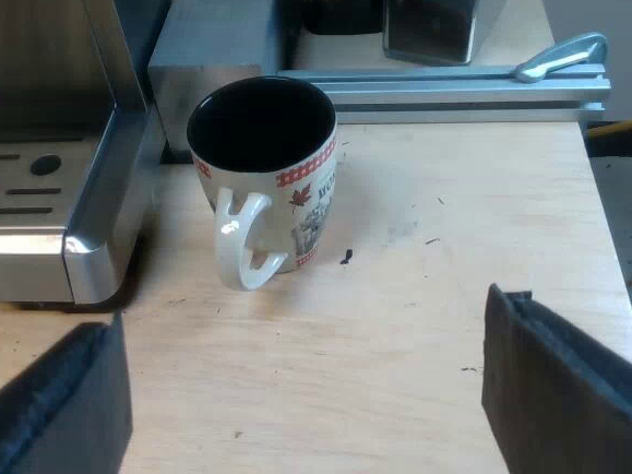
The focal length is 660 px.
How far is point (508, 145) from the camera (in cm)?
48.7
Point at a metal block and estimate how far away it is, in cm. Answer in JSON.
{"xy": [212, 26], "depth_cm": 47.6}
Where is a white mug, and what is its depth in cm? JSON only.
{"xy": [264, 179], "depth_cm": 33.9}
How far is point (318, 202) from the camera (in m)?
0.374
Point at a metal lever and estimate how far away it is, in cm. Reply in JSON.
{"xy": [561, 56], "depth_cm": 48.2}
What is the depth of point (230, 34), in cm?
46.7
